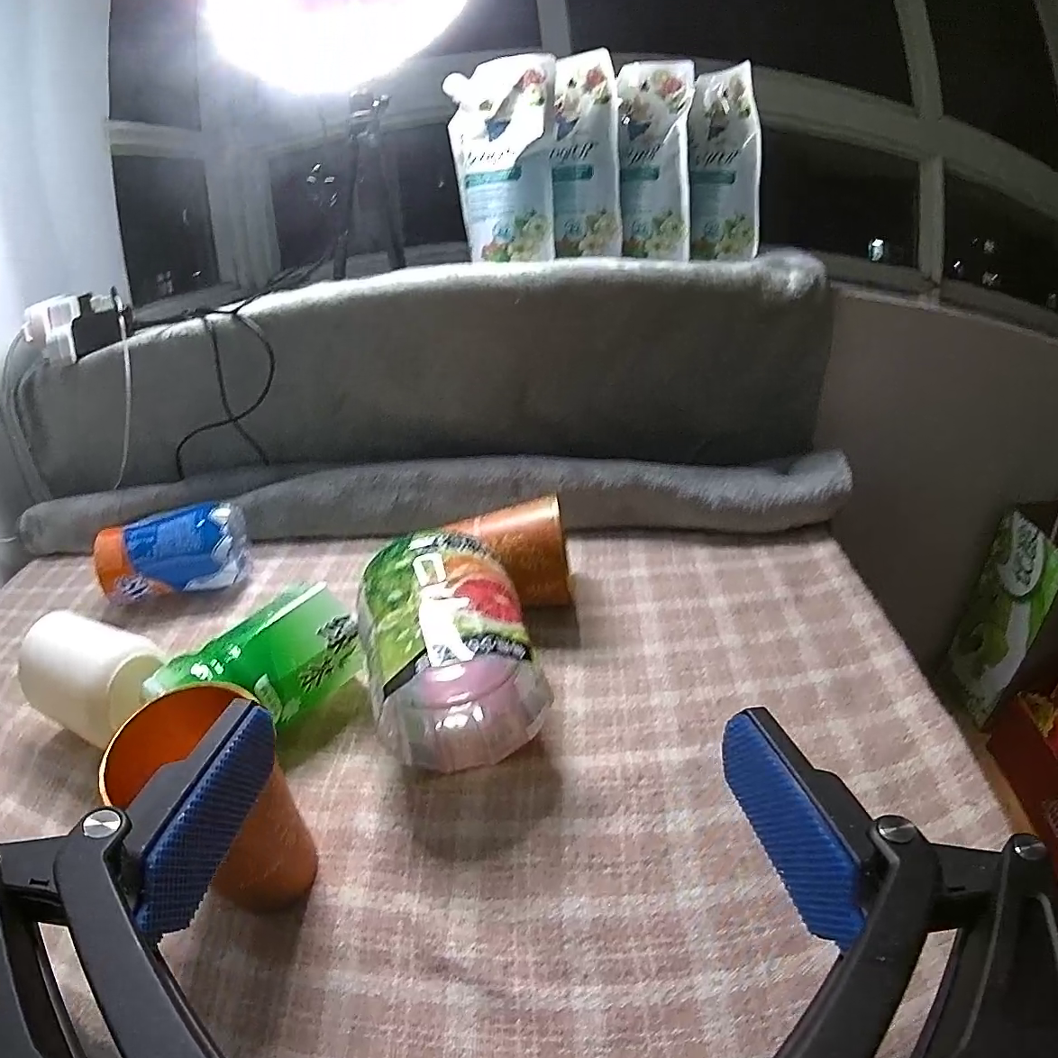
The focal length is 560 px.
Is the fruit label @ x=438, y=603 less than 5.9cm in width? (Y/N)
N

From the viewpoint of the camera, is the green bottle to the right or left of the orange cup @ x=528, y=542?
left

